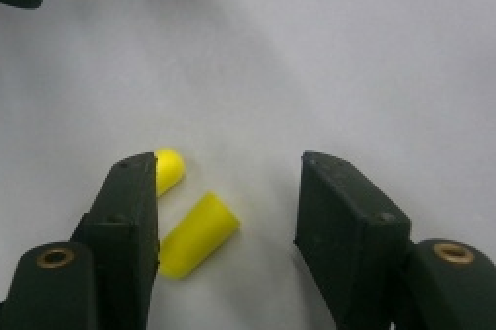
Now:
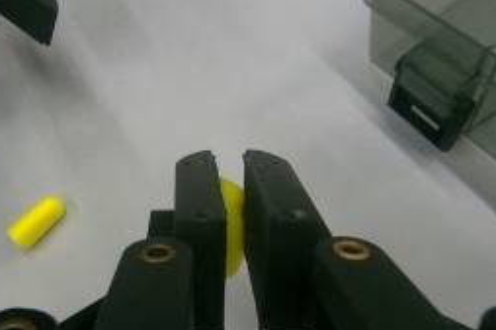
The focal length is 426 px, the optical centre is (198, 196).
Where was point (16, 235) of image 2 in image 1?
hidden
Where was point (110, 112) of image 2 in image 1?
[252, 37]
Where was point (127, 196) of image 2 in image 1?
[286, 161]
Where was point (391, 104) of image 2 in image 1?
out of view
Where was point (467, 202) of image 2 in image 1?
out of view
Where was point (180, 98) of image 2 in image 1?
[366, 29]
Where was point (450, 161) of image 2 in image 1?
out of view
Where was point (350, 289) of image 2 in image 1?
on the gripper
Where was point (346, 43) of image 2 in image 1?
out of view
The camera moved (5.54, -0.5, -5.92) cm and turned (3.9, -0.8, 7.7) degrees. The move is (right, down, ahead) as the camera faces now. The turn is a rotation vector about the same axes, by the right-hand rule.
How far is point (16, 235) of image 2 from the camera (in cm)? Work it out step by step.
Match in image 1: hidden, so can't triangulate
Estimated depth ≈ 17.4 cm
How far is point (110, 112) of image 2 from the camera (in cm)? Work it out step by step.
Match in image 1: (252, 37)
Lens distortion: small
Without the rotation = (252, 37) rotated by (-3.9, 0.8, -7.7) degrees = (237, 63)
Disparity in x = 237 - 110 = 127 px
Pixels from centre = 237 - 198 = 39 px
Depth = (focal length · move right - pixels from centre · move ahead) / disparity = (426 · 5.54 - 39 · (-5.92)) / 127 = (2360.04 - (-230.88)) / 127 = 2590.92 / 127 = 20.4 cm
